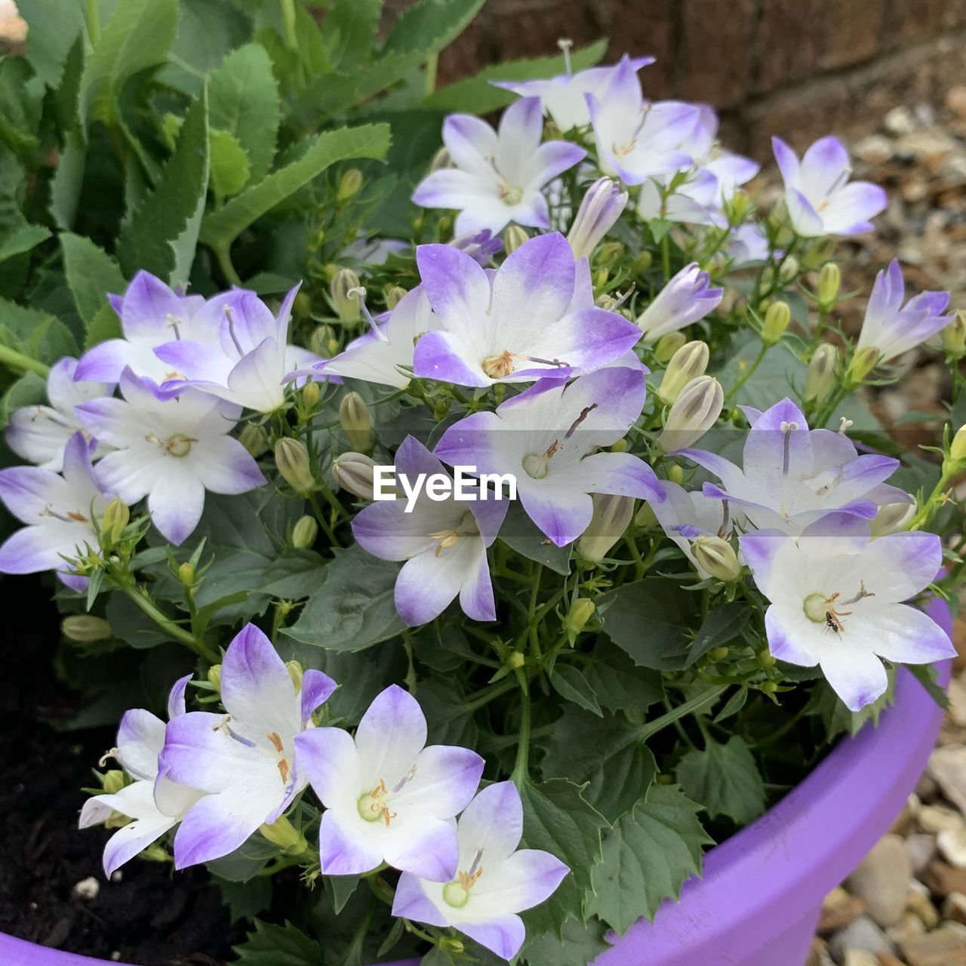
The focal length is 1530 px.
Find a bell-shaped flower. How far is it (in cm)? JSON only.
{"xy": [242, 749], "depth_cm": 29.8}
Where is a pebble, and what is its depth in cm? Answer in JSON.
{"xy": [884, 880], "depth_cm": 47.6}
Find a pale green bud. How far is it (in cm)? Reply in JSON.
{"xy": [355, 421], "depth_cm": 32.6}
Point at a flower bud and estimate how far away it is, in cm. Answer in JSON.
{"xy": [596, 216], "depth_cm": 34.4}
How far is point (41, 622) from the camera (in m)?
0.470
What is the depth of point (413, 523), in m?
0.307
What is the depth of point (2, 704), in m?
0.444
